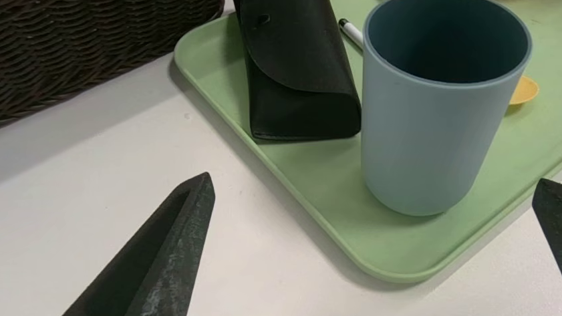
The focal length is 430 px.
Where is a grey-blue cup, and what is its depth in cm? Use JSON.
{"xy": [448, 45], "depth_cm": 23.0}
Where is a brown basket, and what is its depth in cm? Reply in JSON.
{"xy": [32, 28], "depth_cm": 25.5}
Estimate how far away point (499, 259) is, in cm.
24.7
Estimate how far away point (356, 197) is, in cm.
26.8
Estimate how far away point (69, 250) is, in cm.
25.1
